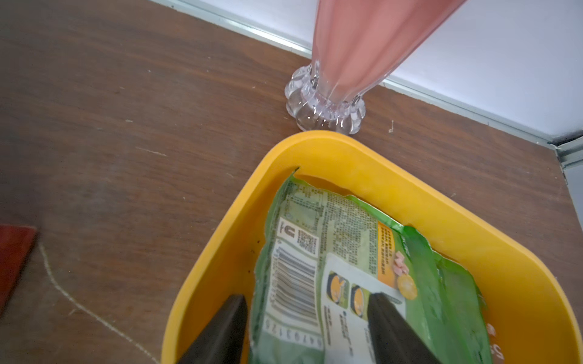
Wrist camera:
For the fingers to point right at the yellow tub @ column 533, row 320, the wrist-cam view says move down.
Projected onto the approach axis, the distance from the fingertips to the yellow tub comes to 1.5 inches.
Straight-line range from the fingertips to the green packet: 2.0 inches.
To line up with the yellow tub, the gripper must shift right.
